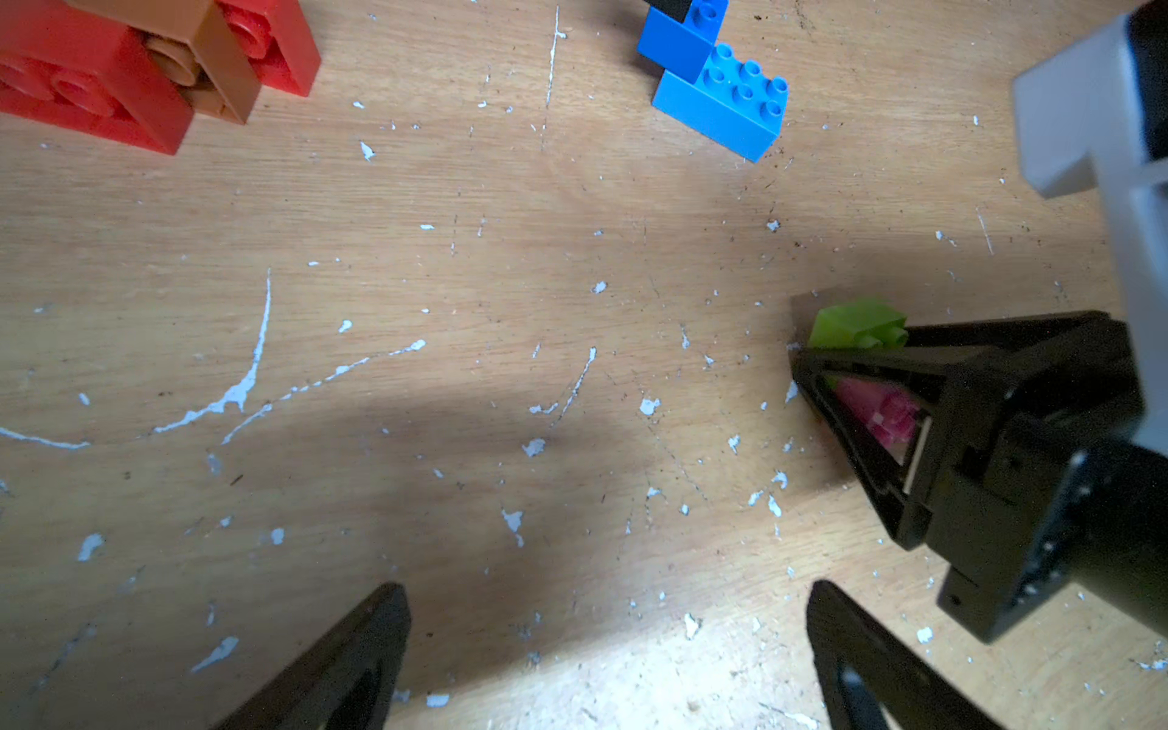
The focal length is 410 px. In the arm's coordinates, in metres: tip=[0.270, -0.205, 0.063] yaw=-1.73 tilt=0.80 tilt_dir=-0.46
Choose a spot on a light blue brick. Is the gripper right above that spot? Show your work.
Light blue brick: at (726, 104)
Going straight down, the gripper lands at: (552, 565)
Gap right in the image ≈ 0.076 m
Gap up in the image ≈ 0.191 m
Image right, in the arm's axes = (cos(yaw), sin(yaw)) = (cos(-1.73), sin(-1.73)) = (-0.159, -0.987)
Image up, in the arm's axes = (-sin(yaw), cos(yaw)) = (0.987, -0.159)
Move = gap right · image right + gap up · image up = 0.076 · (-0.159, -0.987) + 0.191 · (0.987, -0.159) = (0.176, -0.105) m
Target = tip + move = (0.270, -0.205) + (0.176, -0.105) = (0.446, -0.310) m
Length of the move = √(0.176² + (-0.105)²) = 0.205 m
Lined up (within 0.02 m)? 0.205 ≥ 0.02, so no
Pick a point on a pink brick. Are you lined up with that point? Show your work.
Pink brick: at (878, 410)
Going straight down, the gripper lands at: (552, 565)
Gap right in the image ≈ 0.119 m
Gap up in the image ≈ 0.051 m
Image right, in the arm's axes = (cos(yaw), sin(yaw)) = (cos(-1.73), sin(-1.73)) = (-0.159, -0.987)
Image up, in the arm's axes = (-sin(yaw), cos(yaw)) = (0.987, -0.159)
Move = gap right · image right + gap up · image up = 0.119 · (-0.159, -0.987) + 0.051 · (0.987, -0.159) = (0.031, -0.126) m
Target = tip + move = (0.270, -0.205) + (0.031, -0.126) = (0.301, -0.331) m
Length of the move = √(0.031² + (-0.126)²) = 0.130 m
Lined up (within 0.02 m)? 0.130 ≥ 0.02, so no
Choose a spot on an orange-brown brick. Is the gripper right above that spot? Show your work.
Orange-brown brick: at (207, 58)
Going straight down, the gripper lands at: (552, 565)
Gap right in the image ≈ -0.123 m
Gap up in the image ≈ 0.152 m
Image right, in the arm's axes = (cos(yaw), sin(yaw)) = (cos(-1.73), sin(-1.73)) = (-0.159, -0.987)
Image up, in the arm's axes = (-sin(yaw), cos(yaw)) = (0.987, -0.159)
Move = gap right · image right + gap up · image up = -0.123 · (-0.159, -0.987) + 0.152 · (0.987, -0.159) = (0.170, 0.097) m
Target = tip + move = (0.270, -0.205) + (0.170, 0.097) = (0.440, -0.108) m
Length of the move = √(0.170² + 0.097²) = 0.196 m
Lined up (within 0.02 m)? 0.196 ≥ 0.02, so no
